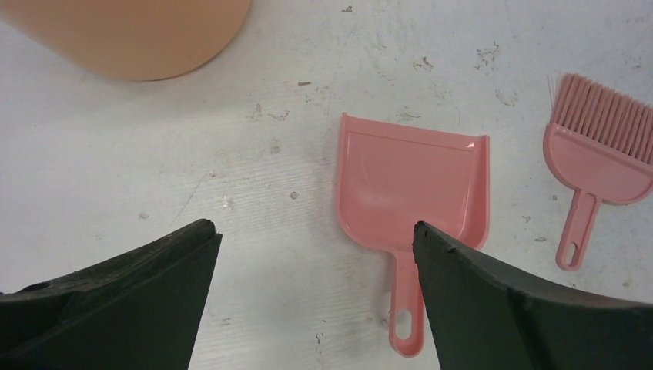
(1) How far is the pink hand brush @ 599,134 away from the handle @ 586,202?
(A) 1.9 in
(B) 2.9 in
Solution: B
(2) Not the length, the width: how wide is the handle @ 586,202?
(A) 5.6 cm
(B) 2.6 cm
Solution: B
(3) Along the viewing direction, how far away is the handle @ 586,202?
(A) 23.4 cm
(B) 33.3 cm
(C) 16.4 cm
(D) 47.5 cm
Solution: B
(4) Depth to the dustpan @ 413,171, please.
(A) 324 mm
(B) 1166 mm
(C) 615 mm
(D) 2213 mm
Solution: A
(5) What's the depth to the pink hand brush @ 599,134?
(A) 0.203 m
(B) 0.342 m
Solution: B
